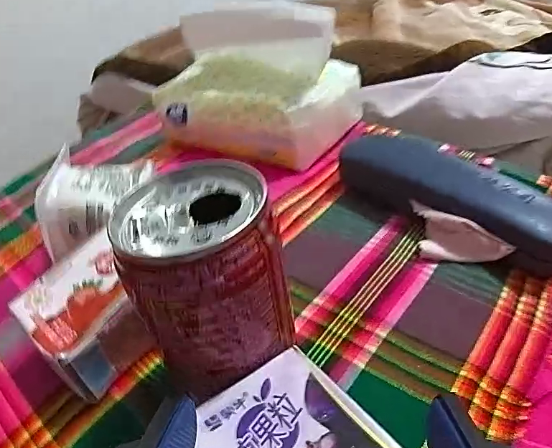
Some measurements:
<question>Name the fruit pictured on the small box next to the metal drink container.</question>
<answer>strawberry</answer>
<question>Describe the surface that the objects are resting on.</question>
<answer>a colourful plaid cloth</answer>
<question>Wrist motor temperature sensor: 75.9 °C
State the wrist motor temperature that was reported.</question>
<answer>75.9 °C</answer>
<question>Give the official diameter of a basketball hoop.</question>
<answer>18 inches (about 46 cm)</answer>
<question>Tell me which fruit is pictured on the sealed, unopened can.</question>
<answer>The can isn't sealed; its top has been opened.</answer>
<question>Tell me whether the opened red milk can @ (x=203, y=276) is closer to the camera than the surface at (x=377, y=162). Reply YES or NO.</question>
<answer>YES</answer>
